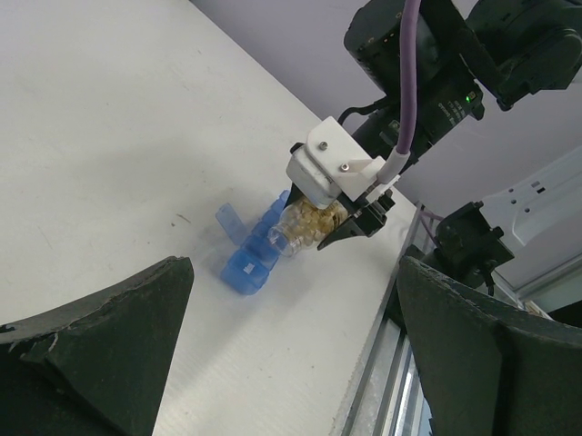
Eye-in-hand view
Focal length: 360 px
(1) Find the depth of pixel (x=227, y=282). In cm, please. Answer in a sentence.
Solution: The camera sees pixel (x=227, y=282) at a depth of 34 centimeters.
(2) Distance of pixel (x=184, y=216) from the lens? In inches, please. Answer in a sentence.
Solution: Pixel (x=184, y=216) sits 14 inches from the camera.
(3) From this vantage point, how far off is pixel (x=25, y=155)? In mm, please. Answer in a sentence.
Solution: Pixel (x=25, y=155) is at a depth of 306 millimeters.
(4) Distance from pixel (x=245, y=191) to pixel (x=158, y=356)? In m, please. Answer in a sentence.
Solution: The distance from pixel (x=158, y=356) to pixel (x=245, y=191) is 0.34 meters.
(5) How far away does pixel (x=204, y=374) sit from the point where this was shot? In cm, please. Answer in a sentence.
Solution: The depth of pixel (x=204, y=374) is 27 centimeters.
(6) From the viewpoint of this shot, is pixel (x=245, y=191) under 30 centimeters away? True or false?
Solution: false
